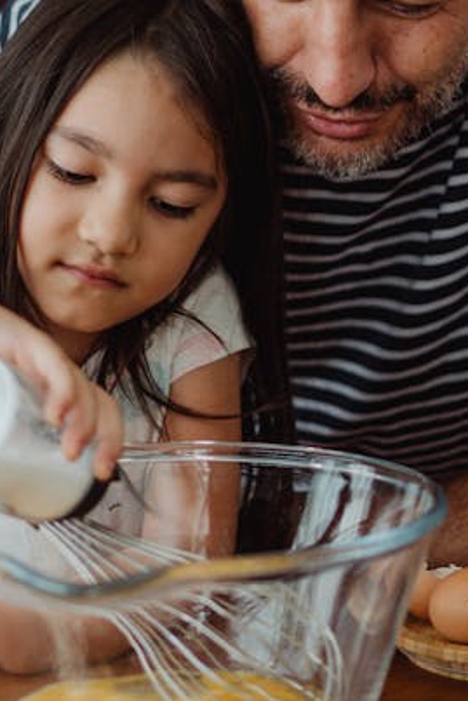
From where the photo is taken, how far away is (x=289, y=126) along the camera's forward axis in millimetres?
1443

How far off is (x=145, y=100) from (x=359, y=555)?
0.52 metres

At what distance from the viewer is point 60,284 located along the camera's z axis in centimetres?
131

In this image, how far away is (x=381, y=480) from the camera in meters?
1.05

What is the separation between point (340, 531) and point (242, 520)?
58 millimetres

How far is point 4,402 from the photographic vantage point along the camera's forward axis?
842 mm

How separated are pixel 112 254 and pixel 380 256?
0.36m

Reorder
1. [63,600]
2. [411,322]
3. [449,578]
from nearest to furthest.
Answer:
1. [63,600]
2. [449,578]
3. [411,322]

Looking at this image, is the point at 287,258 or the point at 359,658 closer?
the point at 359,658

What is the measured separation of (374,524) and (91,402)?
0.22 metres

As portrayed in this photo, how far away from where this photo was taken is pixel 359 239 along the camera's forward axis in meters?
1.55

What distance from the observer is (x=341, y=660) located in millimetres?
945

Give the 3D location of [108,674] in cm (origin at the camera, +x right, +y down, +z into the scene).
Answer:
(-6, 16, 92)

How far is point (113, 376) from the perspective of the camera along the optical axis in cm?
139

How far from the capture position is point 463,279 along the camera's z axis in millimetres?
1574

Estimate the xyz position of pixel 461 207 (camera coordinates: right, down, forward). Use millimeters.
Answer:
(195, -122, 1551)

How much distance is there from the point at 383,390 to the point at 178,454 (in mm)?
566

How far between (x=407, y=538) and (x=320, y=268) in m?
0.68

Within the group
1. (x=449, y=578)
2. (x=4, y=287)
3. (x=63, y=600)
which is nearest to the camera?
(x=63, y=600)

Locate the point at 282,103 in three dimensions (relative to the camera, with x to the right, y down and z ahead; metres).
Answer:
(0.04, -0.19, 1.42)

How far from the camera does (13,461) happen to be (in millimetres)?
842

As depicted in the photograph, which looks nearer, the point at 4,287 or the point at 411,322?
the point at 4,287

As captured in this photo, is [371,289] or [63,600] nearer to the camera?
[63,600]
